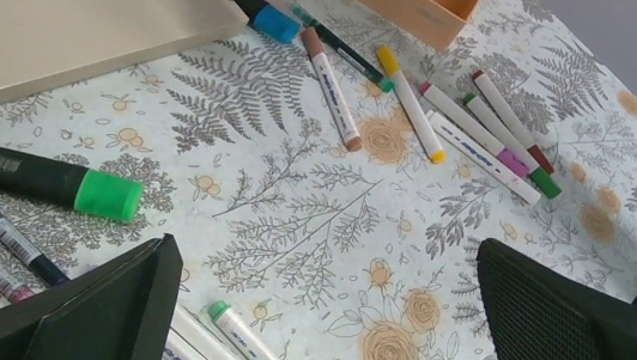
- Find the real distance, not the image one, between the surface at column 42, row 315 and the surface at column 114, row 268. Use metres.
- 0.028 meters
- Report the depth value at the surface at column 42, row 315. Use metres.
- 0.088 meters
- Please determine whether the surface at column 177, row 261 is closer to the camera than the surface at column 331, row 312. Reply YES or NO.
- YES
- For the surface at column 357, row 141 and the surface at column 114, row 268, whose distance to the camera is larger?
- the surface at column 357, row 141
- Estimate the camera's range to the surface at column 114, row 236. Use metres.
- 0.307 meters
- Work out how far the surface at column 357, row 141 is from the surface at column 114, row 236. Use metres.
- 0.188 meters
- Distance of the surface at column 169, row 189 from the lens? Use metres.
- 0.335 meters
